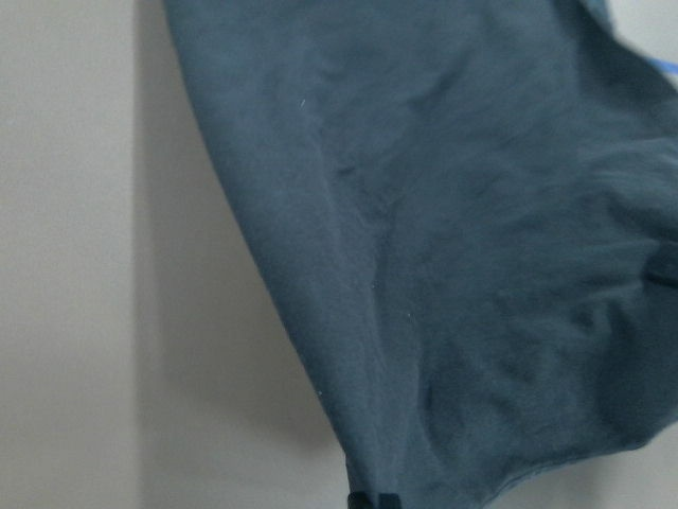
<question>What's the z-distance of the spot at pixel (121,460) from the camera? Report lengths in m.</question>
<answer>0.263 meters.</answer>
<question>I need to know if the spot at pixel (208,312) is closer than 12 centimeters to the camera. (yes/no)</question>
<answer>No.</answer>
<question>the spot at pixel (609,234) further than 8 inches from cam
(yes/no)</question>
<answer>Yes.</answer>
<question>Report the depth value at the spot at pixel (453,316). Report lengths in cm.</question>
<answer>30.6 centimeters.</answer>
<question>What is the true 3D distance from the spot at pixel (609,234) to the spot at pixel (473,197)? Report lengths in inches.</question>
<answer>4.4 inches.</answer>
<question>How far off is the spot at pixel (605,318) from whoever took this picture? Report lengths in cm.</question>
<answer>33.2 centimeters.</answer>
